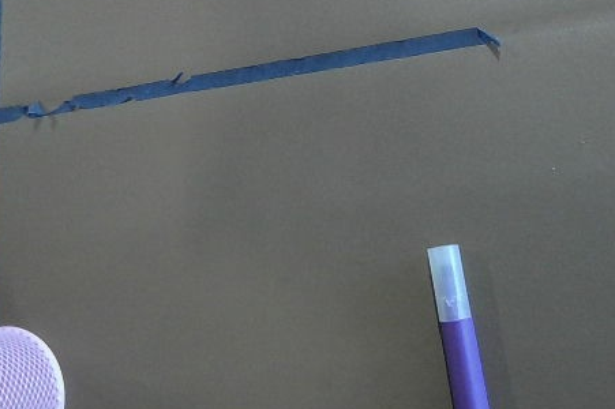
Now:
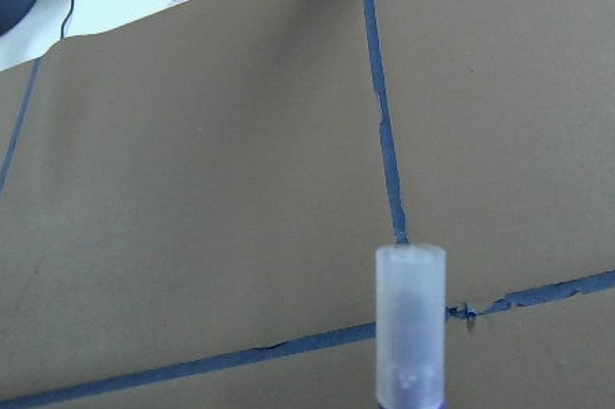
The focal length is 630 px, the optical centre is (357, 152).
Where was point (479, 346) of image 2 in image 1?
[40, 145]
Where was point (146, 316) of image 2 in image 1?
out of view
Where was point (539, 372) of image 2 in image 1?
[83, 172]
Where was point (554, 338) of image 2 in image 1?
[102, 141]
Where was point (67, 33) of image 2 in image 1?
out of view
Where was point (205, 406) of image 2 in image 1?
out of view
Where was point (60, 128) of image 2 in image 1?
out of view
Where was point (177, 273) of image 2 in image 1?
out of view
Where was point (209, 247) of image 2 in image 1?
out of view
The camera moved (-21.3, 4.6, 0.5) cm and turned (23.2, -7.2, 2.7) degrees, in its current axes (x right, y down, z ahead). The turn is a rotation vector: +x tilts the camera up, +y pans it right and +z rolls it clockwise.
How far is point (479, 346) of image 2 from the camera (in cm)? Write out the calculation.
In image 1: (40, 145)
Lens distortion: small
Without the rotation = (40, 145) rotated by (-23.2, 7.2, -2.7) degrees = (119, 421)
Disparity in x = 119 − 479 = -360 px
Pixels from centre = 119 − 357 = -238 px
Depth = (focal length × move right − pixels from centre × move ahead) ÷ disparity = (630 × (-21.3) − (-238) × 0.5) ÷ (-360) = (-13419 − (-119)) ÷ (-360) = -13300 ÷ (-360) = 36.9 cm
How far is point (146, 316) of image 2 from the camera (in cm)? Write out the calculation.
In image 1: out of view, so can't triangulate
Depth ≈ 47.1 cm
